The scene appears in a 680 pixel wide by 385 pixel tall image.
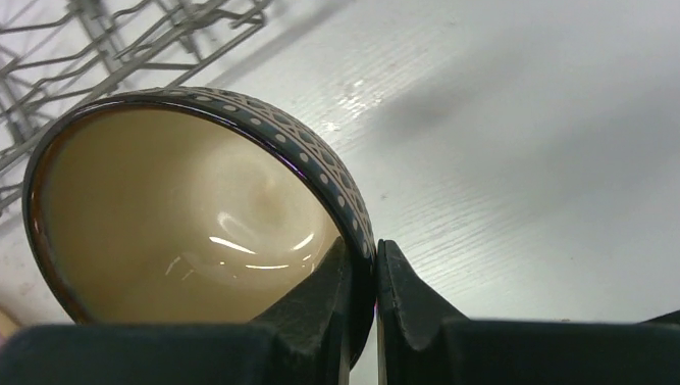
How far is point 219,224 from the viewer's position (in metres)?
0.181

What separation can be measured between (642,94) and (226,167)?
0.805 feet

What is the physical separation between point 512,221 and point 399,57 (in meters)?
0.134

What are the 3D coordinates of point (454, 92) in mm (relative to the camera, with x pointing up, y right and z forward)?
(66, 76, 287)

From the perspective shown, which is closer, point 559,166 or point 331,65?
point 559,166

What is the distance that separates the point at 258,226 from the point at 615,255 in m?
0.236

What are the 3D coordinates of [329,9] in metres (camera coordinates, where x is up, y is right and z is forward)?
(0.124, -0.006, 0.300)

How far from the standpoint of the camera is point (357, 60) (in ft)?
0.992

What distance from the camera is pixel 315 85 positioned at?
315 mm

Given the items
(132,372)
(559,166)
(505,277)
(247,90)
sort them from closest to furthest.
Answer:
(132,372) → (559,166) → (505,277) → (247,90)

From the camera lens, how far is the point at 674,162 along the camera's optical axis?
10.03 inches

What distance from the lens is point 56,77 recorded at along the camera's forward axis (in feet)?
1.254

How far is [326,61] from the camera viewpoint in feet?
1.014

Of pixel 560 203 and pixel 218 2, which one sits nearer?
pixel 560 203

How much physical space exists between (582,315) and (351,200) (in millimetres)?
251

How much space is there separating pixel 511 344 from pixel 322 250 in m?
0.141

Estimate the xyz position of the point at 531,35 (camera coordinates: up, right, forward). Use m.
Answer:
(0.098, 0.119, 0.265)

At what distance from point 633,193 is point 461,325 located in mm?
292

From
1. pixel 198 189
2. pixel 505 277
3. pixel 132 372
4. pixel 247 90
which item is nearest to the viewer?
pixel 132 372

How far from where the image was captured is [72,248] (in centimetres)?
15.5

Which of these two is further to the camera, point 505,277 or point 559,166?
point 505,277

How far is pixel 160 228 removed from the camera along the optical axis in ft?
0.566

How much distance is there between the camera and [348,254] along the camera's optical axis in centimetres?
11.9
